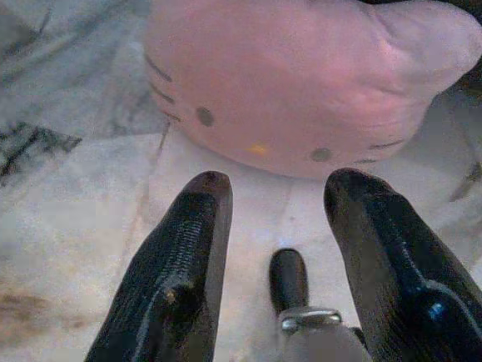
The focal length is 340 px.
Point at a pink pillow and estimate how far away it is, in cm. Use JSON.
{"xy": [293, 82], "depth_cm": 43.3}
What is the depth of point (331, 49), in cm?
40.7
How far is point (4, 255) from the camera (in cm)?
63.4
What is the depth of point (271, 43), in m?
0.415
